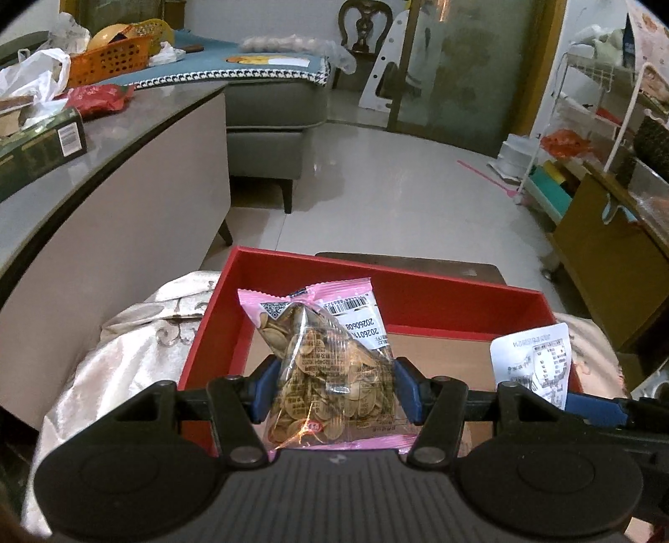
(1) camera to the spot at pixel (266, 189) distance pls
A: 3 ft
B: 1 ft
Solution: A
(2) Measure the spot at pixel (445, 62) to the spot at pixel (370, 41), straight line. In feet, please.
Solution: 4 ft
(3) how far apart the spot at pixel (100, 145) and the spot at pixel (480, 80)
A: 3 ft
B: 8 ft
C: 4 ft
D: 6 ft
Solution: D
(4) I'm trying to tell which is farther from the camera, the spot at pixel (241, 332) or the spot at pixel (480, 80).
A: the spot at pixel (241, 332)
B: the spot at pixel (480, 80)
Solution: B
